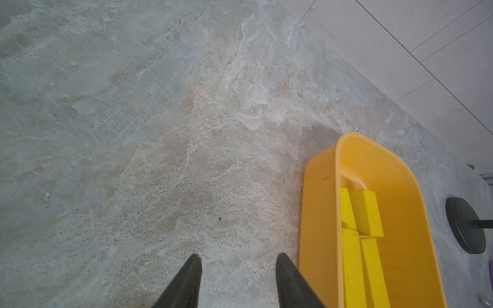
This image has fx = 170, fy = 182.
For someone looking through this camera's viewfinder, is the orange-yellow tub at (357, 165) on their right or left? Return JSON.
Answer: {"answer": "right"}
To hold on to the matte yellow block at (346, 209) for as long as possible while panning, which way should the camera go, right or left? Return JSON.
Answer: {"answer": "right"}
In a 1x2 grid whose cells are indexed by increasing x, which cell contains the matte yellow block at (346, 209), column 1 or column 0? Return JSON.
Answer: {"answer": "column 1"}
